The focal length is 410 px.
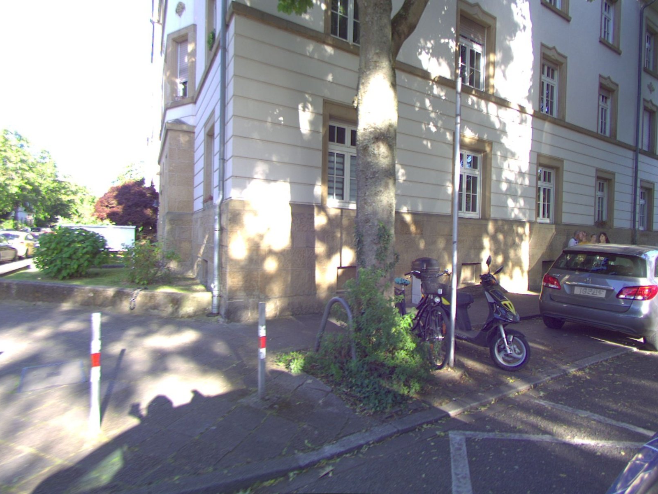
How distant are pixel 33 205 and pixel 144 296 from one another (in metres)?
57.7

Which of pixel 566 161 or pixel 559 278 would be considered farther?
pixel 566 161

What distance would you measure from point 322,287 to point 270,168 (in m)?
2.33

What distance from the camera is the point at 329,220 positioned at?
7.79 meters

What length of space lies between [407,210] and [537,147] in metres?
5.55

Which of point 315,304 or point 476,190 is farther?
point 476,190

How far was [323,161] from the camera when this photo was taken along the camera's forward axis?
774 centimetres

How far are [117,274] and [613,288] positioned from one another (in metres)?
10.4

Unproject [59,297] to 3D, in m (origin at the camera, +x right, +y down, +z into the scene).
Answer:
(-5.15, 0.93, 7.79)

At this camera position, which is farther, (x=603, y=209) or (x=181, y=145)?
(x=603, y=209)

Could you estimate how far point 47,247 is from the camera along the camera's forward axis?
9.59 metres

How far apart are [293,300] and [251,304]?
0.82 m

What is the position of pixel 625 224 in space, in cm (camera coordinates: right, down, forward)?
(1128, -81, 1551)

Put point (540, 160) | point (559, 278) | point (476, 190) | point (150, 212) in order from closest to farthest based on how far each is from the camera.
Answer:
point (559, 278) < point (476, 190) < point (540, 160) < point (150, 212)

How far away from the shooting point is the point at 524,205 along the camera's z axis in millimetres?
11530

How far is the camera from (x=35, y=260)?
9675 mm

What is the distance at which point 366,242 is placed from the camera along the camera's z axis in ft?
15.8

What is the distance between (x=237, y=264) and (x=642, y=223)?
55.9 feet

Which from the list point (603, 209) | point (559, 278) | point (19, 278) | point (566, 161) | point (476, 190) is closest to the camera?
point (559, 278)

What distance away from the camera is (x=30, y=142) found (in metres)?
50.0

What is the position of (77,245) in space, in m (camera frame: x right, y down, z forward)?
(-5.89, -0.03, 9.57)

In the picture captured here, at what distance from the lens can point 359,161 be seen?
190 inches

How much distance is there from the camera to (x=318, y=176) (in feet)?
25.4
